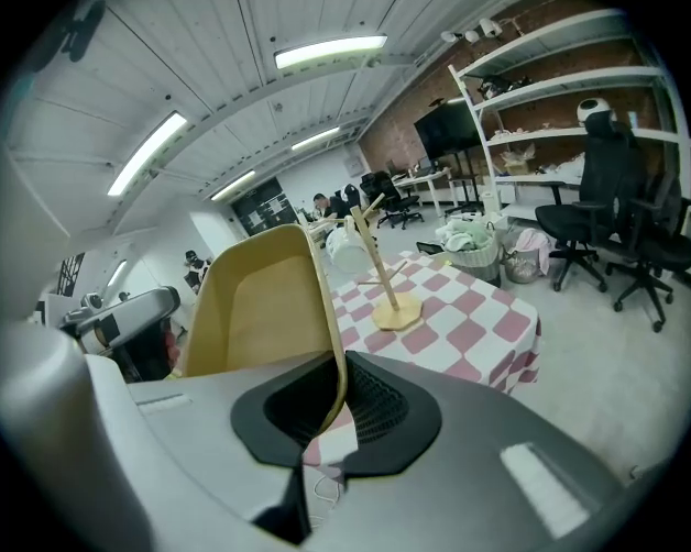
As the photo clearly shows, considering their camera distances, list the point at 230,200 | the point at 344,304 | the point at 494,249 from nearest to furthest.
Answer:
the point at 344,304, the point at 494,249, the point at 230,200

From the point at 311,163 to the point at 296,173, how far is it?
1.900 feet

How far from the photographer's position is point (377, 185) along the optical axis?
3.147m

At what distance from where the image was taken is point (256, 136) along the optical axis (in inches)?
95.90

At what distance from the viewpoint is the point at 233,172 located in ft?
10.247

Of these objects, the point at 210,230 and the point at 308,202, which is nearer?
the point at 210,230

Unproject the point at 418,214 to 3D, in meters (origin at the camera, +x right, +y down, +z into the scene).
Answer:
(1.422, -1.181, 2.966)

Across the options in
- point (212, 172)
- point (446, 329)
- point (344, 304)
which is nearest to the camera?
point (446, 329)

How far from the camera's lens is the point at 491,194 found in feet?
5.048

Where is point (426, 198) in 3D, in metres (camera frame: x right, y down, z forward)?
(1.889, -1.801, 3.444)

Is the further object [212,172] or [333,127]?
[333,127]

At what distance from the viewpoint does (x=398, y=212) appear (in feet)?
11.839

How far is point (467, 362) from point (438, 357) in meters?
0.063

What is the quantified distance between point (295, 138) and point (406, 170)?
281.1cm

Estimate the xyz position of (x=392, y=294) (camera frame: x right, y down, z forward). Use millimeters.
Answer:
(135, 53, 469)

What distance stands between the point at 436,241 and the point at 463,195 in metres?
1.629

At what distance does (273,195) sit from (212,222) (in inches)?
80.02

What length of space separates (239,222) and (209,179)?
6.295ft

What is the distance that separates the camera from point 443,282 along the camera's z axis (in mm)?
508

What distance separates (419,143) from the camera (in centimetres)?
269.0

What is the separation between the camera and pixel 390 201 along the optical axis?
9.130 ft

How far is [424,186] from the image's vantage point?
3.285m

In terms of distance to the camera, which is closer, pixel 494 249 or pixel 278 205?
pixel 494 249
